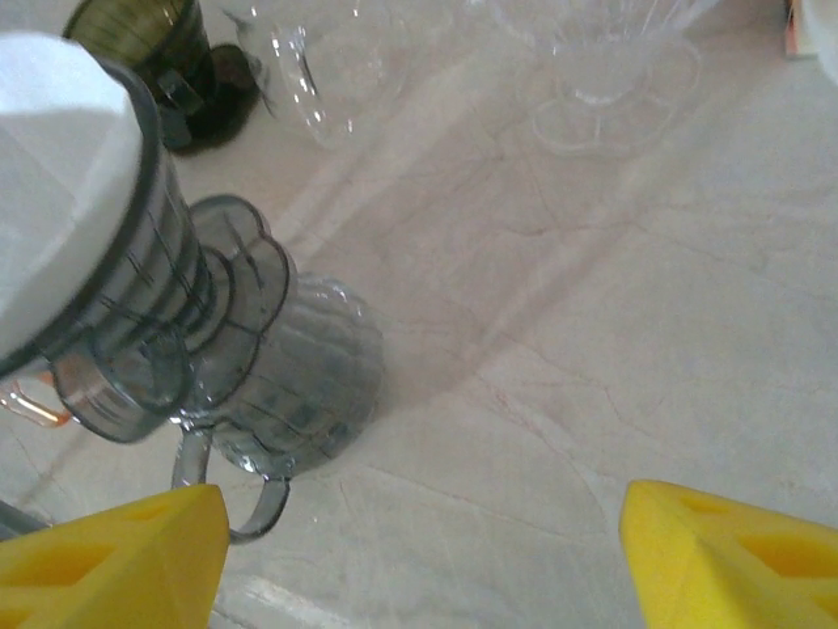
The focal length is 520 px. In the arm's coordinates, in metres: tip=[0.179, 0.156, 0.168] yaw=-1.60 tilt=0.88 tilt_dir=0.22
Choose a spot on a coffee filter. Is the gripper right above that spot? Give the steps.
Coffee filter: at (54, 172)
Where the gripper would land: (521, 519)
Offset right in the picture ≈ -0.077 m
Offset up in the picture ≈ 0.072 m
Picture right, in the arm's axes = (cos(yaw), sin(yaw)) = (cos(-1.60), sin(-1.60)) = (-0.029, -1.000)
Picture up, in the arm's axes = (-sin(yaw), cos(yaw)) = (1.000, -0.029)
Move = offset right × picture right + offset up × picture up = -0.077 × (-0.029, -1.000) + 0.072 × (1.000, -0.029) = (0.074, 0.075) m
New position = tip + move = (0.179, 0.156) + (0.074, 0.075) = (0.253, 0.231) m
Distance to move = √(0.074² + 0.075²) = 0.105 m
Lined up (within 0.02 m)? 0.105 ≥ 0.02, so no
